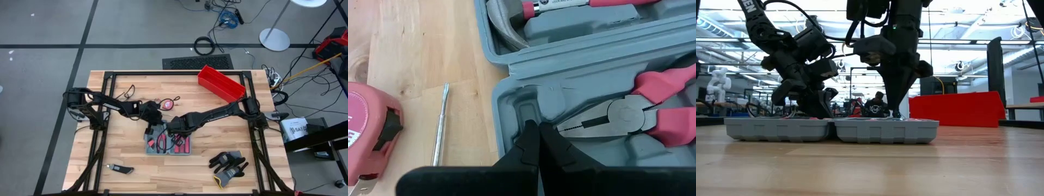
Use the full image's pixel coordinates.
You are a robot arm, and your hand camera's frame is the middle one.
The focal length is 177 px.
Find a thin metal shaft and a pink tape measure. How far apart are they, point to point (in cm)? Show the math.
Thin metal shaft: at (440, 130), depth ~ 12.0 cm
Pink tape measure: at (369, 134), depth ~ 10.3 cm
Difference in the image plane ~ 3.4 cm
Depth difference = 12.0 - 10.3 = 1.7 cm
Straight-line distance = sqrt(difference in the image plane**2 + depth difference**2) = sqrt(3.4**2 + 1.7**2) = 3.8 cm
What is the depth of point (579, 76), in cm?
11.0
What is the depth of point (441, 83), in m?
0.134
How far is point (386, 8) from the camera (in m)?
0.165
